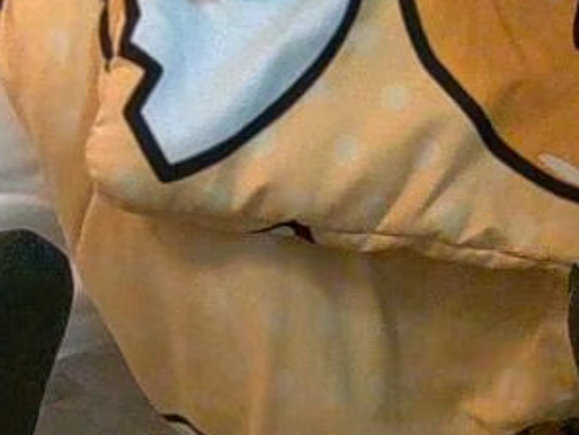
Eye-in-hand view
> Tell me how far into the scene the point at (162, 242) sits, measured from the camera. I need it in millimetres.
The point at (162, 242) has a depth from the camera of 299 millimetres.
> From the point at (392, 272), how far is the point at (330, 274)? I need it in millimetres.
Taking depth into account, the point at (392, 272) and the point at (330, 274) are 27 millimetres apart.
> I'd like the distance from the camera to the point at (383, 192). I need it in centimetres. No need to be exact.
The point at (383, 192) appears at a camera distance of 28 centimetres.
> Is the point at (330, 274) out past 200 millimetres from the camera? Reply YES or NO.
YES
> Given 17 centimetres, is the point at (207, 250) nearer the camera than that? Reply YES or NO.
NO
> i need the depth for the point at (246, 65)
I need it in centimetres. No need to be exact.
From the viewpoint of this photo, the point at (246, 65) is 27 centimetres away.
